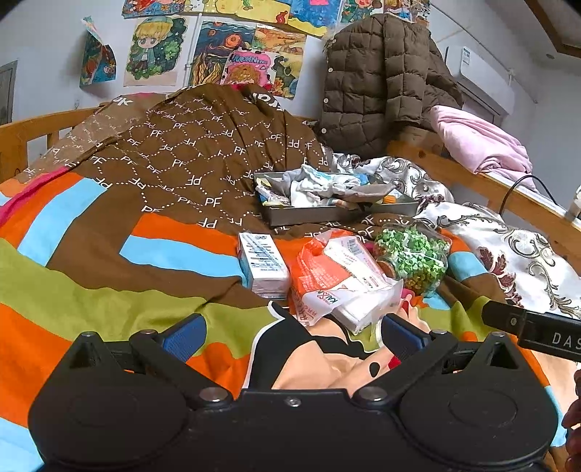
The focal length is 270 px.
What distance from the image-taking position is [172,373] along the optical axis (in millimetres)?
64

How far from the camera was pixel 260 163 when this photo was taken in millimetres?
703

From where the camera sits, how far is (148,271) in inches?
10.75

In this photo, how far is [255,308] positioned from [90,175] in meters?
0.337

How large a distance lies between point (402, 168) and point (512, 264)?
1.504 ft

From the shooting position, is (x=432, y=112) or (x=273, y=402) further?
(x=432, y=112)

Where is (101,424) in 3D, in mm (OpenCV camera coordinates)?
(-43, 39, 39)

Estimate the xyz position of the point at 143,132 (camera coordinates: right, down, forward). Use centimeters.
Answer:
(-38.3, -29.8, 56.6)

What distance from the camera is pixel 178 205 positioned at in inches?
16.75

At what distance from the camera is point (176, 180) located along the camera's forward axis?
0.506 metres

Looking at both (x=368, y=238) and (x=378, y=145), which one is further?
(x=378, y=145)

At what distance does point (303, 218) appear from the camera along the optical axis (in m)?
0.519

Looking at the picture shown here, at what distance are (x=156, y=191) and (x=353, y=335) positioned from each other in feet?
1.295

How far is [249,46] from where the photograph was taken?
974mm

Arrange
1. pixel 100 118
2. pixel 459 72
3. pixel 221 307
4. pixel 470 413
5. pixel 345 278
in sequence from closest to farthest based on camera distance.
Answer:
pixel 470 413
pixel 221 307
pixel 345 278
pixel 100 118
pixel 459 72

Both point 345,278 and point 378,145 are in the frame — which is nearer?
point 345,278

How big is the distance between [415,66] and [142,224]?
3.015 ft

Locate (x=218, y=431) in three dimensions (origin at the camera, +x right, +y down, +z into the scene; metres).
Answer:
(-0.016, 0.038, 0.046)

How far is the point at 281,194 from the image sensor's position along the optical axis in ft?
1.827

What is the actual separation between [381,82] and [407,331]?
1003 millimetres

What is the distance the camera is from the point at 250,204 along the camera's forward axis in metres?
0.571

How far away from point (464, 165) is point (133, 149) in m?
0.819

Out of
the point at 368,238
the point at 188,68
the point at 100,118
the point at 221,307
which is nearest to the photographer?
the point at 221,307
